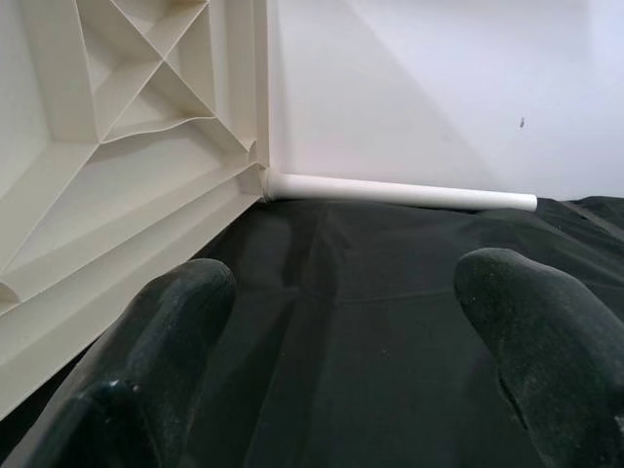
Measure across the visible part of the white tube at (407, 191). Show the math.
Actual span ≈ 36.7 cm
Edges: (265, 184), (536, 198)
Span in the image = sqrt((536 - 265)^2 + (198 - 184)^2) = 271 px
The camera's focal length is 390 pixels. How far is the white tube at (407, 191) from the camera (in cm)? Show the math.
Distance = focal length * actual span / span in the image = 390 * 36.7 / 271 = 52.8 cm
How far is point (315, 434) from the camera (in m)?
0.180
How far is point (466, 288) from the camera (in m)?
0.097
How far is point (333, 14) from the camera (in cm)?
50.6
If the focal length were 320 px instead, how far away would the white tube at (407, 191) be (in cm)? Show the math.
Distance = focal length * actual span / span in the image = 320 * 36.7 / 271 = 43.3 cm
